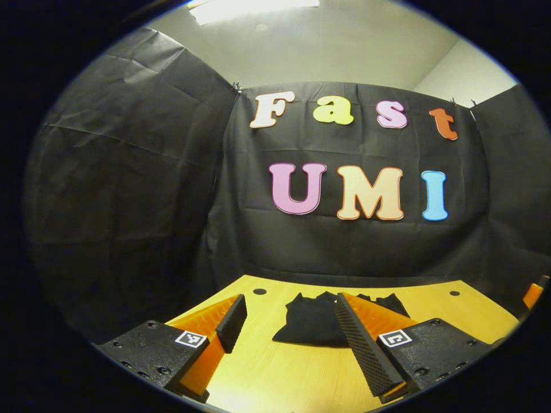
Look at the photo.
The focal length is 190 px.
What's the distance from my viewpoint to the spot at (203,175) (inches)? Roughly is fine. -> 37
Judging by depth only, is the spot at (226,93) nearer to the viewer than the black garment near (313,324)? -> No.
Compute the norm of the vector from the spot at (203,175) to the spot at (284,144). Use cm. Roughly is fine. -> 49
